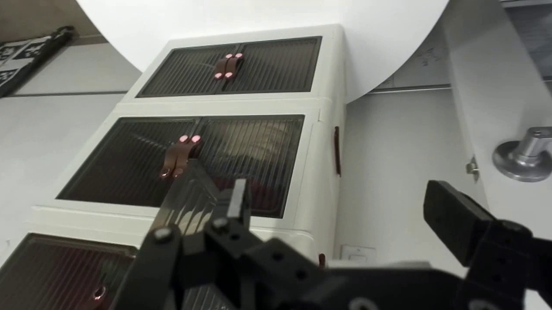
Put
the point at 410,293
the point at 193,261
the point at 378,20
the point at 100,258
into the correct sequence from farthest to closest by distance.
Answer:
the point at 378,20 > the point at 100,258 > the point at 193,261 > the point at 410,293

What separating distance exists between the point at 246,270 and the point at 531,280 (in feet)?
0.343

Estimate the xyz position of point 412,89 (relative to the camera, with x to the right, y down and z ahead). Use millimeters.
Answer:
(413, -198, 965)

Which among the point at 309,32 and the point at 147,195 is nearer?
the point at 147,195

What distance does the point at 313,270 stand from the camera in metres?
0.087

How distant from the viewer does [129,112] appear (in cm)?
66.8

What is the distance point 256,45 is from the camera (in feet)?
2.483

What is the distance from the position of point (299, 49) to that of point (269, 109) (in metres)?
0.209

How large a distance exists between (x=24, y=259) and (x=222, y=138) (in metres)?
0.334

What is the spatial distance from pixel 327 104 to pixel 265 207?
9.22 inches

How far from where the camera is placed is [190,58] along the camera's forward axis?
0.784m

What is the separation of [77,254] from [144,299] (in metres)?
0.448

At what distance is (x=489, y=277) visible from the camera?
8.4 cm

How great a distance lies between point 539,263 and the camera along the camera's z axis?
0.114 m

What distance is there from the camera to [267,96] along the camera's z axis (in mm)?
599

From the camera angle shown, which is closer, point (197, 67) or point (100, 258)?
point (100, 258)

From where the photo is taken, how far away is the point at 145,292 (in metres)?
0.084

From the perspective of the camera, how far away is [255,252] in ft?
0.306

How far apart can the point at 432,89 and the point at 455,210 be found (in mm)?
932

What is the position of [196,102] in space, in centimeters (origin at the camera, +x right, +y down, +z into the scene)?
(-15.9, -10.5, 63.8)

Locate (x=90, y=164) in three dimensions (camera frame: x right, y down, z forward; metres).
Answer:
(-0.338, 0.018, 0.581)

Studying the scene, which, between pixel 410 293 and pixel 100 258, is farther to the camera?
pixel 100 258

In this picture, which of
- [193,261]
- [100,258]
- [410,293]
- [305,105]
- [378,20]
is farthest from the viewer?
[378,20]
